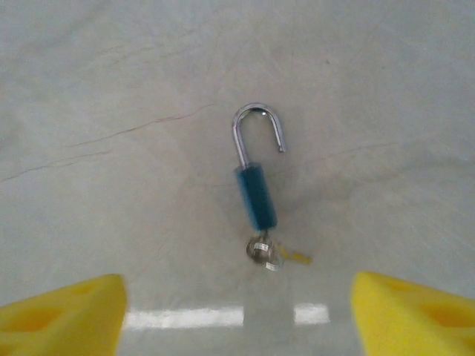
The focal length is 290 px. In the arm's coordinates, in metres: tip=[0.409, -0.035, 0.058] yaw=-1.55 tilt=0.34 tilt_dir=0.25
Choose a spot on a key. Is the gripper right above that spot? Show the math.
Key: pixel (263, 251)
Where the gripper would land: (246, 240)
Error right in the image ≈ 0.009 m
Error up in the image ≈ -0.005 m
Image right, in the arm's axes = (cos(yaw), sin(yaw)) = (cos(-1.55), sin(-1.55)) = (0.021, -1.000)
Image up, in the arm's axes = (-sin(yaw), cos(yaw)) = (1.000, 0.021)
Move = error right × image right + error up × image up = 0.009 × (0.021, -1.000) + (-0.005) × (1.000, 0.021) = (-0.005, -0.009) m
Goal = tip + move = (0.409, -0.035) + (-0.005, -0.009) = (0.404, -0.044) m
Length of the move = √((-0.005)² + (-0.009)²) = 0.010 m
Lined up (within 0.02 m)? 0.010 < 0.02, so yes
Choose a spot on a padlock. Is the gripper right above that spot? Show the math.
Padlock: pixel (256, 196)
Where the gripper would land: (246, 240)
Error right in the image ≈ 0.006 m
Error up in the image ≈ 0.025 m
Image right, in the arm's axes = (cos(yaw), sin(yaw)) = (cos(-1.55), sin(-1.55)) = (0.021, -1.000)
Image up, in the arm's axes = (-sin(yaw), cos(yaw)) = (1.000, 0.021)
Move = error right × image right + error up × image up = 0.006 × (0.021, -1.000) + 0.025 × (1.000, 0.021) = (0.025, -0.005) m
Goal = tip + move = (0.409, -0.035) + (0.025, -0.005) = (0.434, -0.040) m
Length of the move = √(0.025² + (-0.005)²) = 0.025 m
Lined up (within 0.02 m)? 0.025 ≥ 0.02, so no
